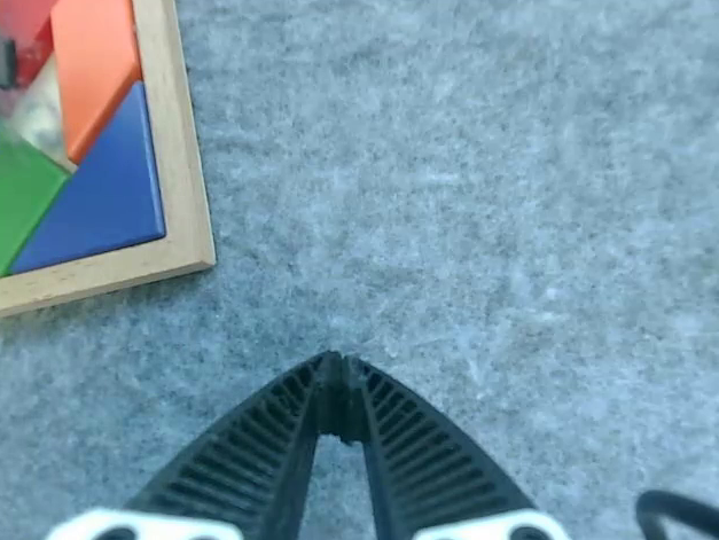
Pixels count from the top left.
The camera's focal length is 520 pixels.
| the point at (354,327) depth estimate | 14 cm. |
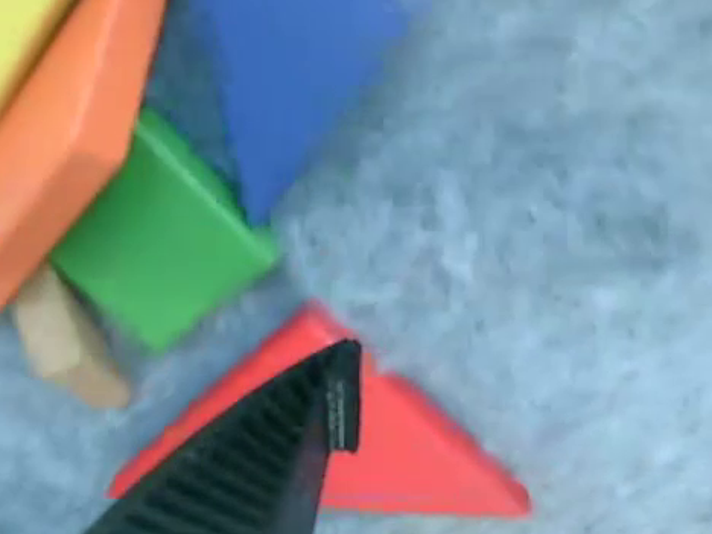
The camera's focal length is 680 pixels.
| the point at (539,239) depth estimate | 13 cm. |
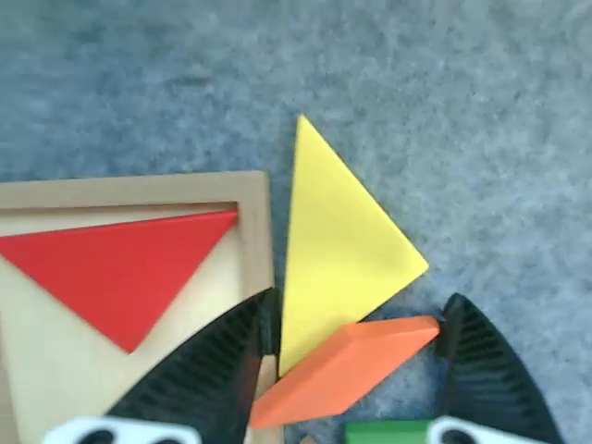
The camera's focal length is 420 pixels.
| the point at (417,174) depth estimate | 15 cm. |
